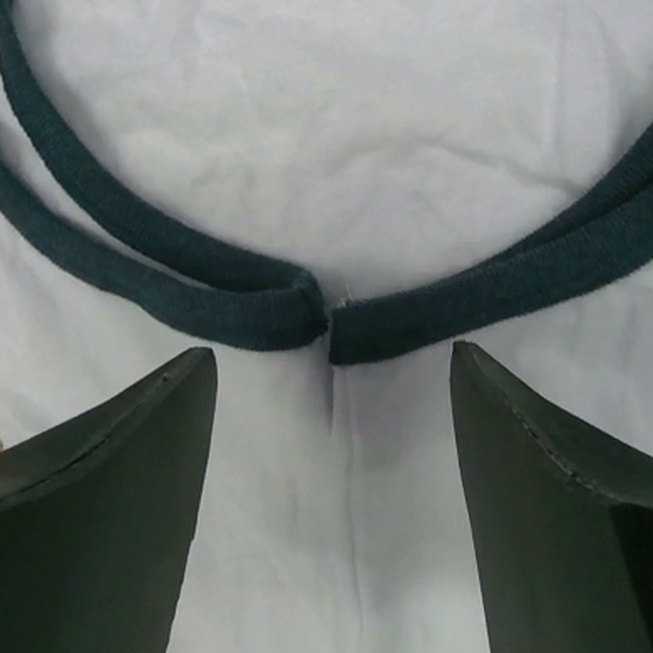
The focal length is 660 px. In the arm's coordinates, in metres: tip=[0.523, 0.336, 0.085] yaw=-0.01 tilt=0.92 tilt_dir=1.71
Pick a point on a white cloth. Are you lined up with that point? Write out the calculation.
White cloth: at (364, 74)
Where the gripper would land if lowered straight down: (362, 348)
Offset right in the picture ≈ 0.000 m
Offset up in the picture ≈ 0.078 m
Picture right, in the arm's axes = (cos(yaw), sin(yaw)) = (cos(-0.01), sin(-0.01)) = (1.000, -0.010)
Picture up, in the arm's axes = (-sin(yaw), cos(yaw)) = (0.010, 1.000)
Move = offset right × picture right + offset up × picture up = 0.000 × (1.000, -0.010) + 0.078 × (0.010, 1.000) = (0.001, 0.078) m
Target = tip + move = (0.523, 0.336) + (0.001, 0.078) = (0.524, 0.414) m
Distance to move = √(0.001² + 0.078²) = 0.078 m
Lined up (within 0.02 m)? 0.078 ≥ 0.02, so no
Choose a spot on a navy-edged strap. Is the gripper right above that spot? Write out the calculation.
Navy-edged strap: at (617, 228)
Where the gripper would land if lowered straight down: (362, 348)
Offset right in the picture ≈ 0.067 m
Offset up in the picture ≈ 0.030 m
Picture right, in the arm's axes = (cos(yaw), sin(yaw)) = (cos(-0.01), sin(-0.01)) = (1.000, -0.010)
Picture up, in the arm's axes = (-sin(yaw), cos(yaw)) = (0.010, 1.000)
Move = offset right × picture right + offset up × picture up = 0.067 × (1.000, -0.010) + 0.030 × (0.010, 1.000) = (0.067, 0.029) m
Target = tip + move = (0.523, 0.336) + (0.067, 0.029) = (0.590, 0.365) m
Distance to move = √(0.067² + 0.029²) = 0.073 m
Lined up (within 0.02 m)? 0.073 ≥ 0.02, so no
